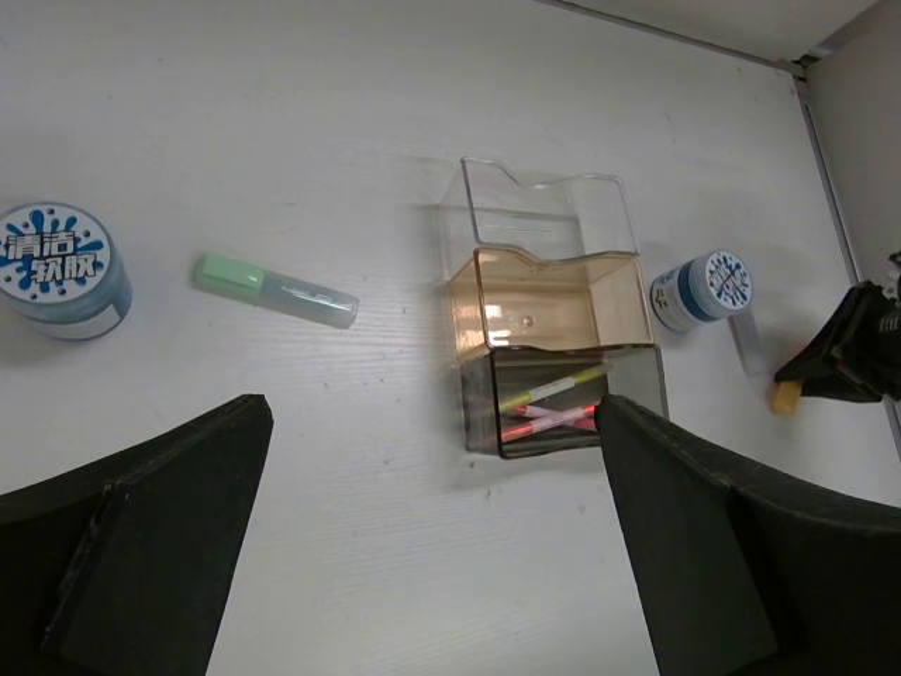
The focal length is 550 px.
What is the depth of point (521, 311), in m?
0.493
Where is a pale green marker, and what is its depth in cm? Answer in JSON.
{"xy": [223, 275], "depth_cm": 38.5}
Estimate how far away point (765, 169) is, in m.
0.691
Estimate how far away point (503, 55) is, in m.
0.565
